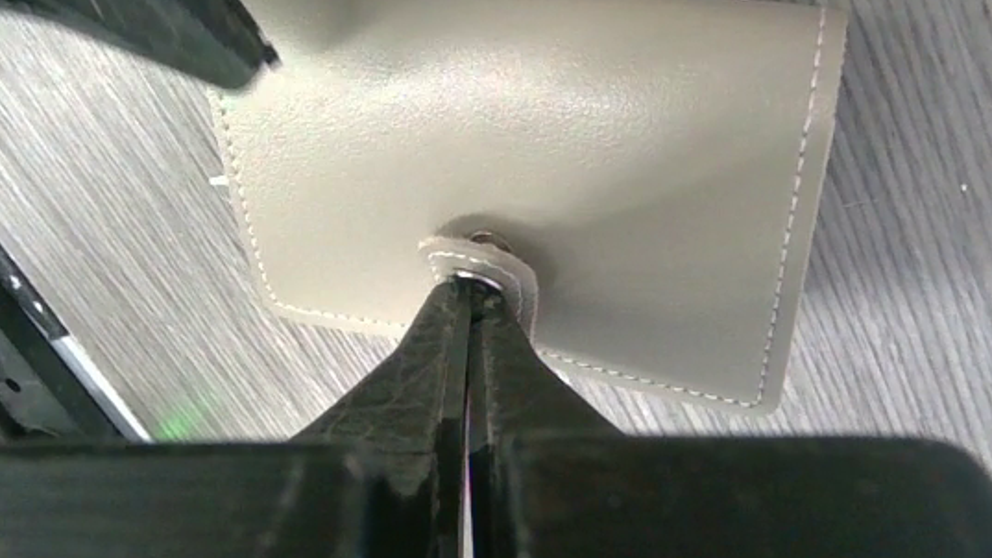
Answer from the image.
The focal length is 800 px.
The side of the gripper that the leather at pixel x=590, y=119 is on is the right.
